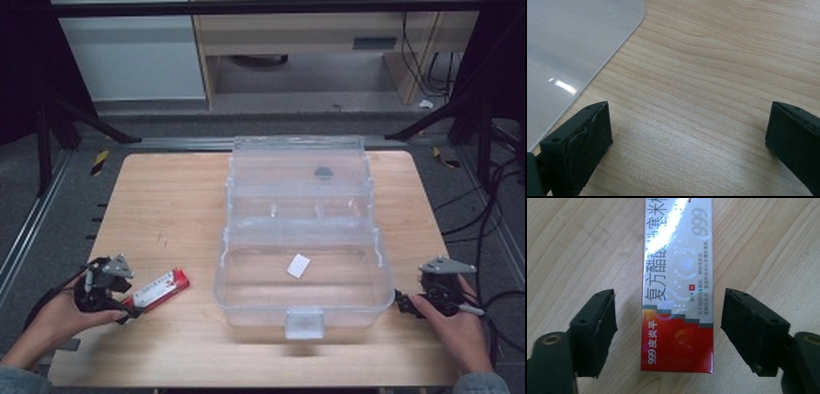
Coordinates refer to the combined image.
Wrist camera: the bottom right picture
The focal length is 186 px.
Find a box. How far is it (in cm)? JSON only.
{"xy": [678, 283], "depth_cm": 10.7}
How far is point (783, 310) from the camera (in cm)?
12.2
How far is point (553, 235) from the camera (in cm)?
13.1
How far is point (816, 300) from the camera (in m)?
0.12
